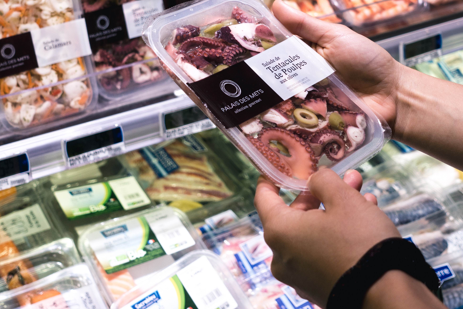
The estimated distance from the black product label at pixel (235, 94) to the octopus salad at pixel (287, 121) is 4.8 cm.
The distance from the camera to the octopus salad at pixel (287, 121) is 64.2 cm.
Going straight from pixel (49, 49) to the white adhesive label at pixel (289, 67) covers 25.2 cm.
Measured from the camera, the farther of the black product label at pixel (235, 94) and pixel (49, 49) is pixel (49, 49).
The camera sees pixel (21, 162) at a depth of 72.6 cm.
